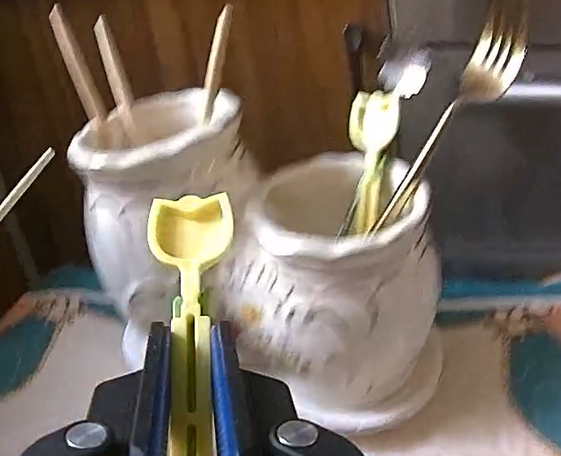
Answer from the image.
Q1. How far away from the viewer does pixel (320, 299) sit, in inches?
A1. roughly 7.7in

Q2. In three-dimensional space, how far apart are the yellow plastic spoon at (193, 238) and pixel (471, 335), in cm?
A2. roughly 21.4cm

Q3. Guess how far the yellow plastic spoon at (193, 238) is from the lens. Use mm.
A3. roughly 142mm

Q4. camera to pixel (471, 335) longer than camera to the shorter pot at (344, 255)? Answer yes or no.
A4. yes

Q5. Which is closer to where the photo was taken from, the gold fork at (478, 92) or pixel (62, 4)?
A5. the gold fork at (478, 92)

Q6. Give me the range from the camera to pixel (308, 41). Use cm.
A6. roughly 42.1cm

